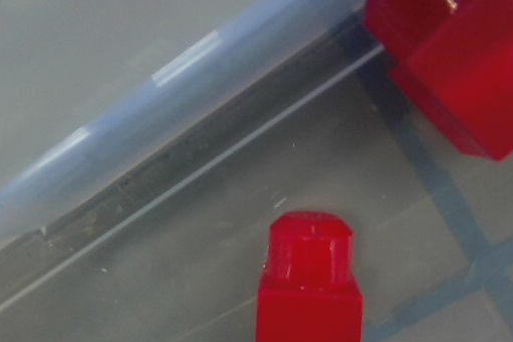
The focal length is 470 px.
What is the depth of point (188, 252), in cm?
17.4
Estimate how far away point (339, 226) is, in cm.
14.3
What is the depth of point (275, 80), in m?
0.160
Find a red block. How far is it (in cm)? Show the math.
Pixel: (307, 320)
Edge pixels: (256, 306), (362, 313)
Apparent span = sqrt((362 - 256)^2 + (313 - 306)^2) = 106 px
Actual span: about 3.1 cm
Distance = focal length * actual span / apparent span = 470 * 3.1 / 106 = 13.7 cm
